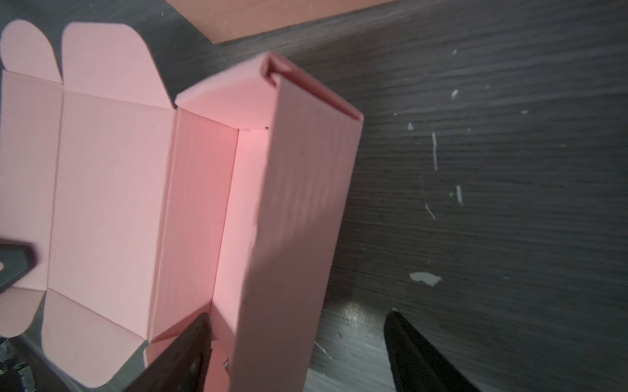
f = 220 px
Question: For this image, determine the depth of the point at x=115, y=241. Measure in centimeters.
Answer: 14.7 centimeters

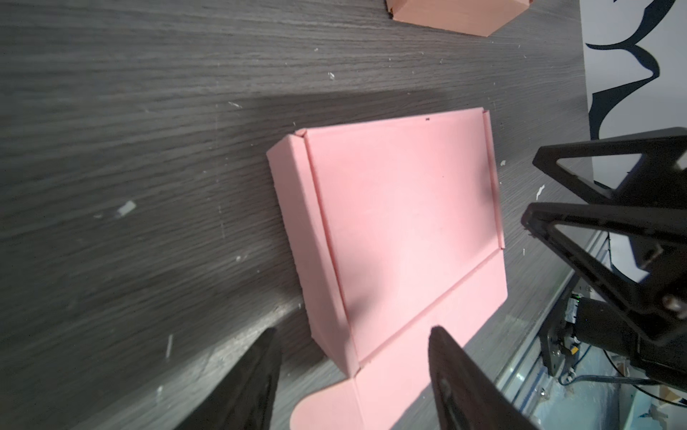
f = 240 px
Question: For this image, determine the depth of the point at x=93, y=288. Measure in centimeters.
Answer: 9.1 centimeters

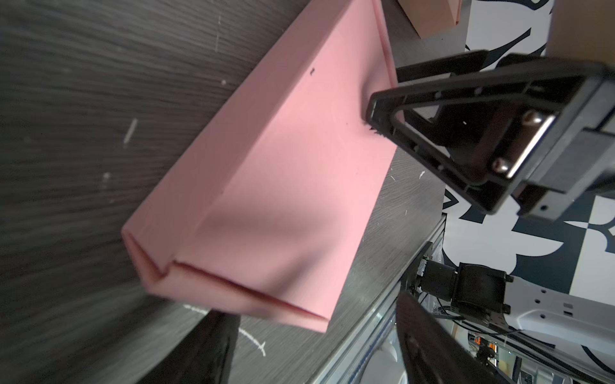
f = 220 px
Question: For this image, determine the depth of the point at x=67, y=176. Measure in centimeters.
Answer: 6.8 centimeters

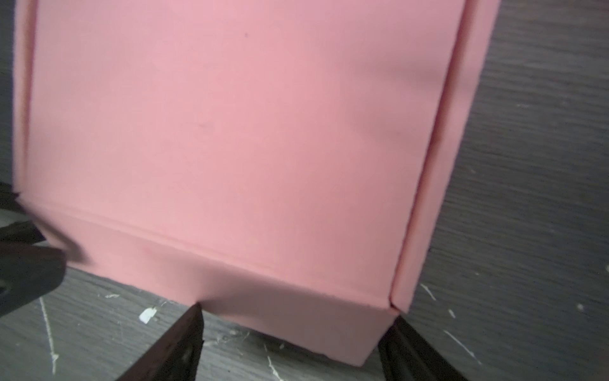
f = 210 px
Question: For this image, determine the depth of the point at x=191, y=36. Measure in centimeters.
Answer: 6.8 centimeters

